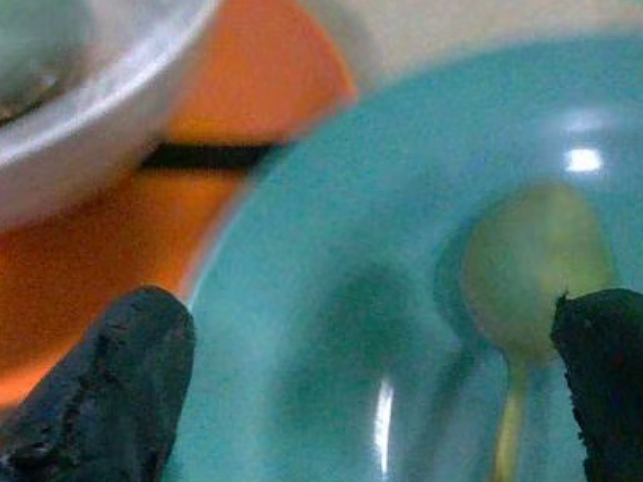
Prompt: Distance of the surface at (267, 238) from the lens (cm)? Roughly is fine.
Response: 14cm

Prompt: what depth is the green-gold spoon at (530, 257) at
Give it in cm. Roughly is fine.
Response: 15cm

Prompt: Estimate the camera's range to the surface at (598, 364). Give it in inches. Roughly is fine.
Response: 3in

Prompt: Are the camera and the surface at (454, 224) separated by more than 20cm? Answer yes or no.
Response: No

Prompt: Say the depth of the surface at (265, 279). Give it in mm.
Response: 142mm

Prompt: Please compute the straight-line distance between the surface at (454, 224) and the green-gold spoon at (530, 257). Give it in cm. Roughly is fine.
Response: 2cm

